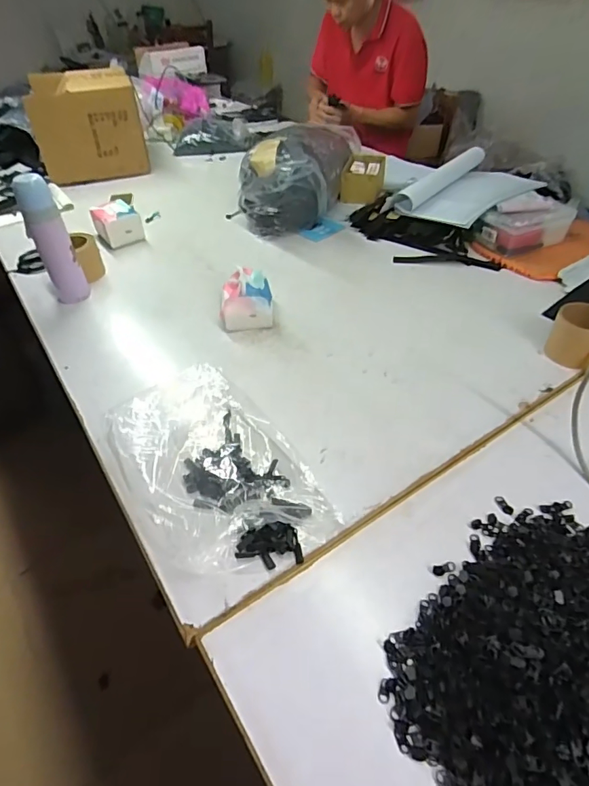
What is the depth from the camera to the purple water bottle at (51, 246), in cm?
92.4
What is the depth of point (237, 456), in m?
0.607
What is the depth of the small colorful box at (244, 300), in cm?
90.9
